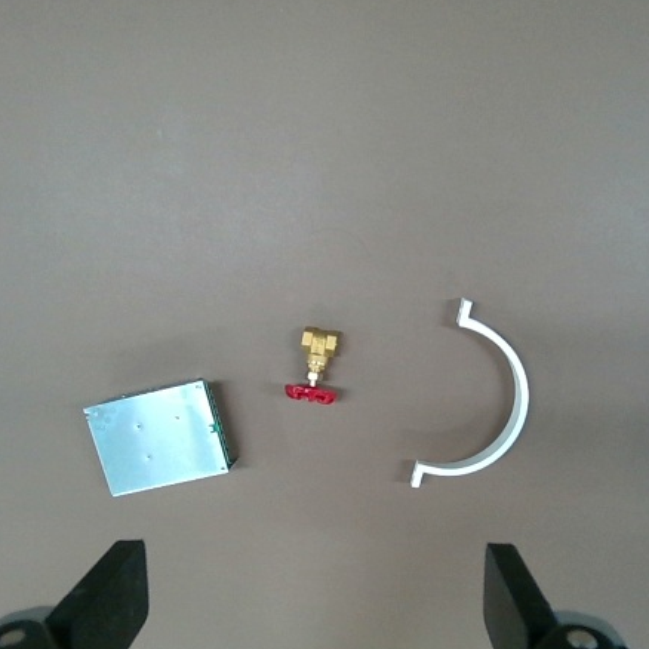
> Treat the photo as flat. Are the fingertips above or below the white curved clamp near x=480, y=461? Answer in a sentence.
In the photo, the fingertips are below the white curved clamp near x=480, y=461.
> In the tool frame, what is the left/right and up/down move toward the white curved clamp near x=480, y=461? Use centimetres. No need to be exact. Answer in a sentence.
The in-plane displacement from the gripper axis to the white curved clamp near x=480, y=461 amounts to 14 cm right and 8 cm down.
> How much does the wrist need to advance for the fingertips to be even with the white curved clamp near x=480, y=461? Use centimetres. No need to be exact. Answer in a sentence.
The remaining forward travel before the fingers are even with the white curved clamp near x=480, y=461 is 41 cm.
